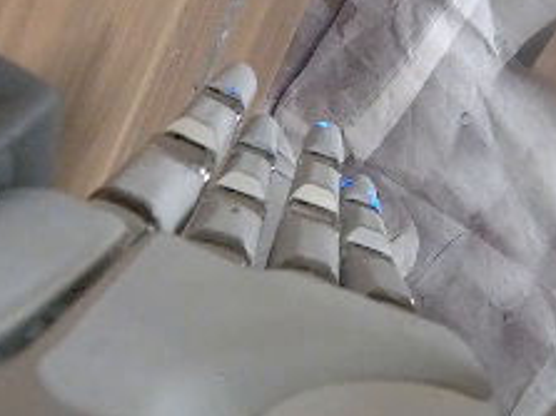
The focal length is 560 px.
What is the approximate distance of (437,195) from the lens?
0.587 m

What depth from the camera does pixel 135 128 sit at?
28.3 cm

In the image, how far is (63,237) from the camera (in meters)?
0.076

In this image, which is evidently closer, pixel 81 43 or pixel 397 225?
pixel 81 43

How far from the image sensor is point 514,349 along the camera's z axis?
0.599m

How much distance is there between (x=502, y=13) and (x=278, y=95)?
25.6cm

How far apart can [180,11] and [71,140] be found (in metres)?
0.075

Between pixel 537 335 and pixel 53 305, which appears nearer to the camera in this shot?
pixel 53 305

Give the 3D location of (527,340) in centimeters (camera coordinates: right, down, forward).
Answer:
(27.4, 13.2, 59.6)

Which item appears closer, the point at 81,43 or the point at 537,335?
the point at 81,43

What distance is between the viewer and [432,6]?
0.556 m

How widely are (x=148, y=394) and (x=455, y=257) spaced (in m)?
0.575

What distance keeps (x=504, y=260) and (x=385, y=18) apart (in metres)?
0.276

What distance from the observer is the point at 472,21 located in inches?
22.07

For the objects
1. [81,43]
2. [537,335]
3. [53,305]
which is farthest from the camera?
[537,335]

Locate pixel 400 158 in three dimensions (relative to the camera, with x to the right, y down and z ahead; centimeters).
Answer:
(13.3, -5.0, 58.3)

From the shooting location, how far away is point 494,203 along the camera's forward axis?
584 mm

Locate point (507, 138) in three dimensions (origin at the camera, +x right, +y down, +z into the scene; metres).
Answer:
(0.250, -0.070, 0.574)

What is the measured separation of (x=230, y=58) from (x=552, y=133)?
0.386 meters

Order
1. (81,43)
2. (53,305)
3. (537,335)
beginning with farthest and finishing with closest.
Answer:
(537,335)
(81,43)
(53,305)

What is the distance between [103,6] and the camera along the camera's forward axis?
19.5 centimetres

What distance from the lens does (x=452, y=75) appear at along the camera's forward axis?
1.857ft
